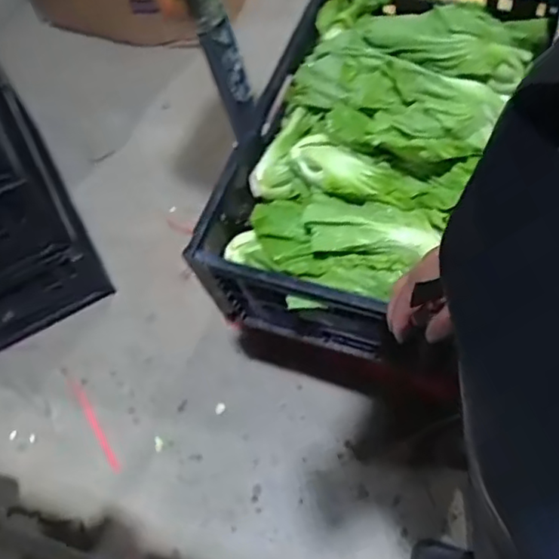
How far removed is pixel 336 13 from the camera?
950 millimetres

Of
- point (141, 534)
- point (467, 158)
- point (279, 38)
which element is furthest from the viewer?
point (279, 38)

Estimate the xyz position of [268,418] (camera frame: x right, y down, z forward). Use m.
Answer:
(-0.022, 0.285, 1.252)

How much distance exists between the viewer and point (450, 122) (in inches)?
29.70

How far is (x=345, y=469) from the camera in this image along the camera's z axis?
3.925ft

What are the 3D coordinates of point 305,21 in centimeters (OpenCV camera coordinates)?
(4.2, -42.0, 96.9)

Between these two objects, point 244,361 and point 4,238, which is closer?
point 4,238

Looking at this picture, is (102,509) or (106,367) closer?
(102,509)

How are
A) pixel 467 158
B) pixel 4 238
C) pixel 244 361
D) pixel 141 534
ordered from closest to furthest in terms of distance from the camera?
pixel 467 158 < pixel 4 238 < pixel 141 534 < pixel 244 361

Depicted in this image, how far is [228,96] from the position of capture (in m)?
0.947

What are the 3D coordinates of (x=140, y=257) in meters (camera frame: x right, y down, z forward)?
(-0.317, -0.051, 1.415)

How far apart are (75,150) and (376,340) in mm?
1084

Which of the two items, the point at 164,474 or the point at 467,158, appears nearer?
the point at 467,158

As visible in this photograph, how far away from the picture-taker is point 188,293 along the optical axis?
1.455m

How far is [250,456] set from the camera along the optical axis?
1.233 m

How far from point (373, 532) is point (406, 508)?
78mm

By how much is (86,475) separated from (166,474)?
152 millimetres

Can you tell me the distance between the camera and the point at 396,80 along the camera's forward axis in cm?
75.9

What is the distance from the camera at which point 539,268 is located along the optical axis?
253 millimetres

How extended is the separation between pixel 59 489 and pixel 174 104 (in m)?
1.024

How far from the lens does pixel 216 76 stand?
0.907 m

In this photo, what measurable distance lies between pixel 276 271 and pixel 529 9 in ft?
1.946

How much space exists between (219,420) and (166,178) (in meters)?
0.593
